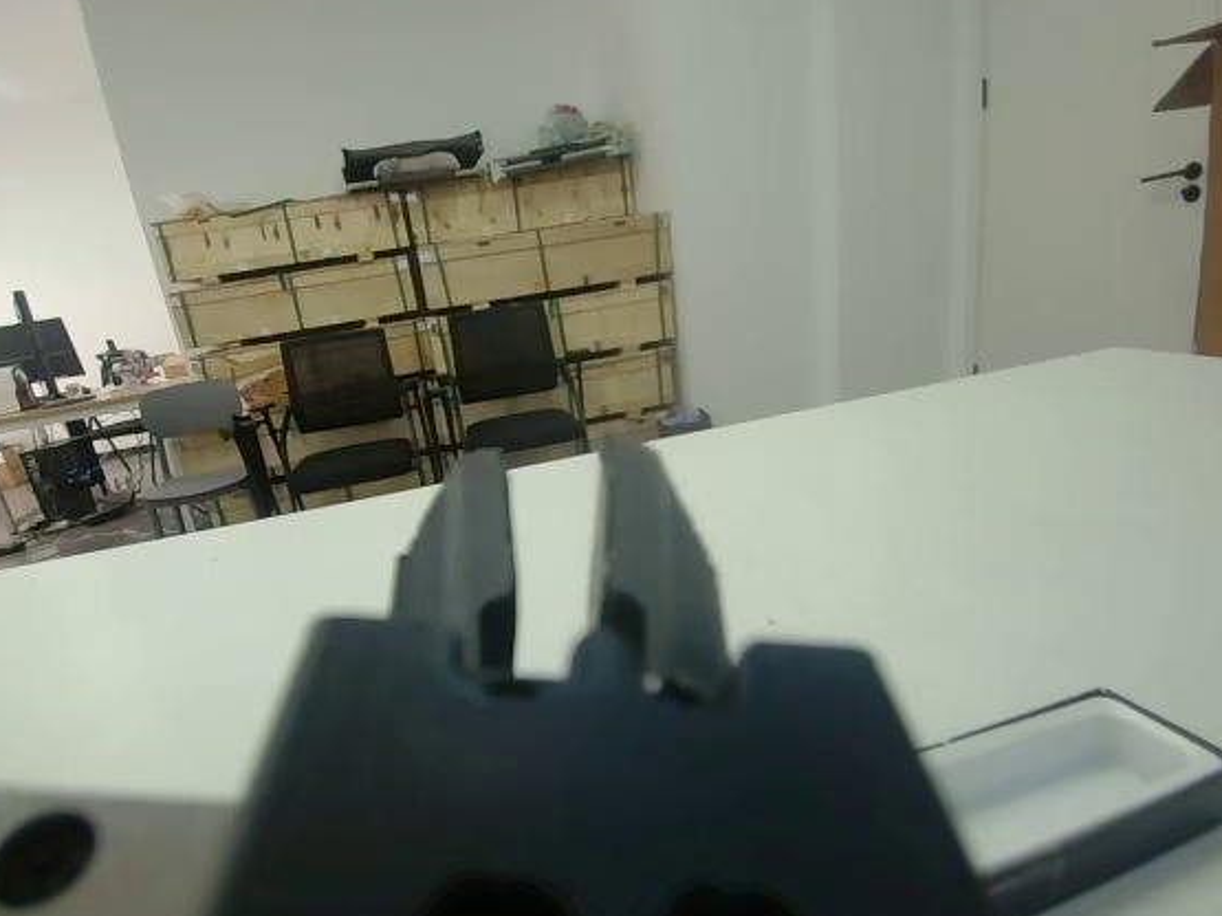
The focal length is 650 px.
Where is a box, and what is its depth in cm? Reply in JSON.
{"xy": [1084, 776], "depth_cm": 21.1}
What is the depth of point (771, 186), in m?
2.648
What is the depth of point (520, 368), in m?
2.747
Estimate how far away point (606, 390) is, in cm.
305.9
